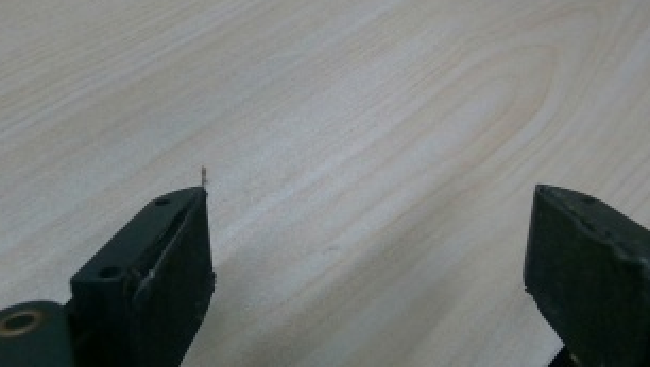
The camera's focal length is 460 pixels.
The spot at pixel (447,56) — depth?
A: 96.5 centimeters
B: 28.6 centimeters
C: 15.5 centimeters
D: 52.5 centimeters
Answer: C
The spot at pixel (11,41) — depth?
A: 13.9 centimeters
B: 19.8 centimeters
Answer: A
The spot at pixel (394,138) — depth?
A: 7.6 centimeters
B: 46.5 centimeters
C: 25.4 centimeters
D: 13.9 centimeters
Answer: D
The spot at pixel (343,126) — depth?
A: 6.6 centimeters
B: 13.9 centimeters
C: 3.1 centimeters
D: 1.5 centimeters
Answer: B
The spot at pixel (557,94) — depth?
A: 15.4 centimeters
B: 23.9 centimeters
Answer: A
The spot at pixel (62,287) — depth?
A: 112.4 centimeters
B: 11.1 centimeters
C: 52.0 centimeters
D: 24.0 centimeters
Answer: B
